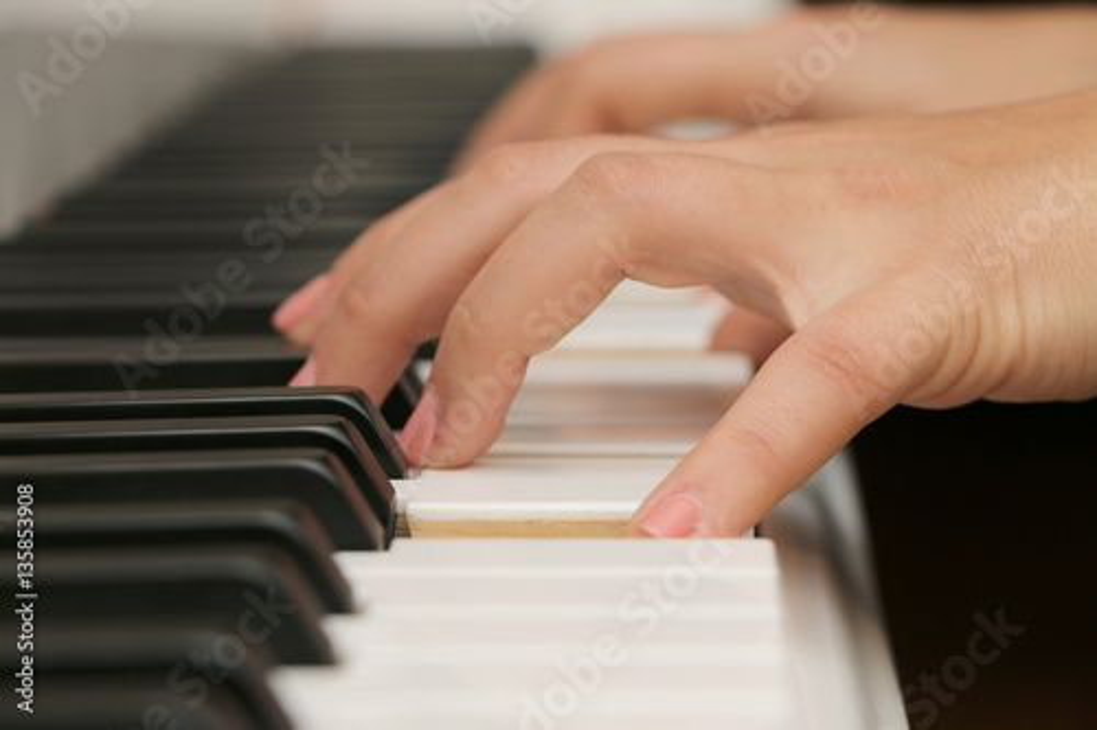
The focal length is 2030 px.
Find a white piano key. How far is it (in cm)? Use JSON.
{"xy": [532, 496], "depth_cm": 27.8}
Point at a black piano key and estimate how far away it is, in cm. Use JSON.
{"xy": [202, 531], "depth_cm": 24.4}
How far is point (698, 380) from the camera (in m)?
0.34
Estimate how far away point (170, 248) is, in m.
0.39
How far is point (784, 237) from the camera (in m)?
0.29
